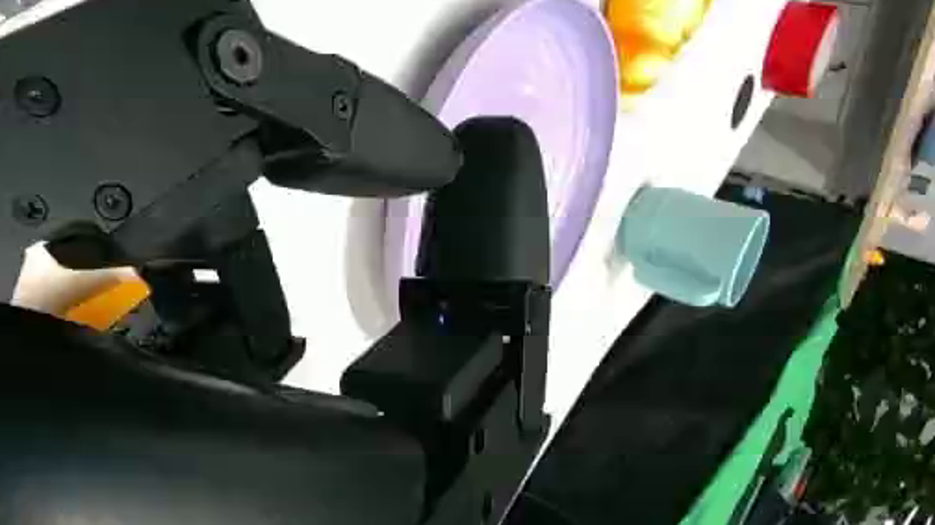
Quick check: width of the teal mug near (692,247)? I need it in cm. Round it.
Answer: 11 cm.
